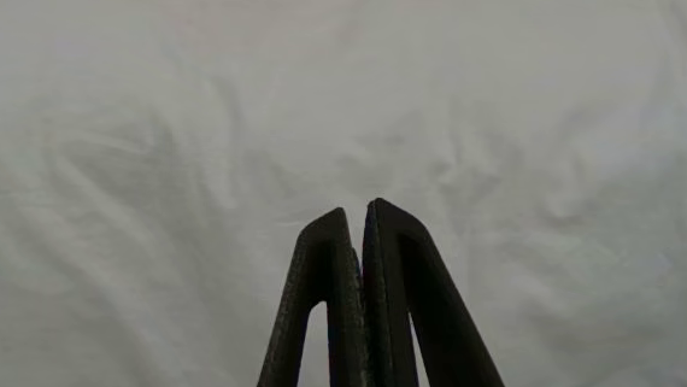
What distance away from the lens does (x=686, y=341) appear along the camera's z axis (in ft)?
1.583

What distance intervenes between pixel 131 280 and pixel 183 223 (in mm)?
48

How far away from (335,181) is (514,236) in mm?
111

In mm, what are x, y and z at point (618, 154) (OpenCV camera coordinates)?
(160, -21, 473)

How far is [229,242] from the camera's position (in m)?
0.466

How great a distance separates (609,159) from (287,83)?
7.72 inches

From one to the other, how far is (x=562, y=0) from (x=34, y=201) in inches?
14.44

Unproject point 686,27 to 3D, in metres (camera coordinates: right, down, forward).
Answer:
(0.217, -0.104, 0.525)

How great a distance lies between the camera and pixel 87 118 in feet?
1.537

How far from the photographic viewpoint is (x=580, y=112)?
48.4cm

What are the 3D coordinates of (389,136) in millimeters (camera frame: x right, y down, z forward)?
(27, -33, 479)

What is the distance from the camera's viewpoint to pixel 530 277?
47.2 cm

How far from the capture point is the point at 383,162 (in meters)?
0.476

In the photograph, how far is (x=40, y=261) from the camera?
1.521 ft

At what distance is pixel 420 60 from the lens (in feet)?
1.649

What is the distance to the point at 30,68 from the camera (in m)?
0.481

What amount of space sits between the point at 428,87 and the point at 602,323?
0.176 m

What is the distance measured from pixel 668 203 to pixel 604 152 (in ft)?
0.153
